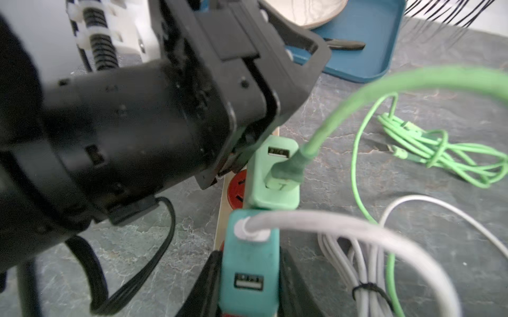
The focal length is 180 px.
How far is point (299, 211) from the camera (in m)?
0.065
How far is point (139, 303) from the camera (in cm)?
13.7
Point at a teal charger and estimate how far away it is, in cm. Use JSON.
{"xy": [240, 284], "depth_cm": 7.3}
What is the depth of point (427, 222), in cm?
15.5
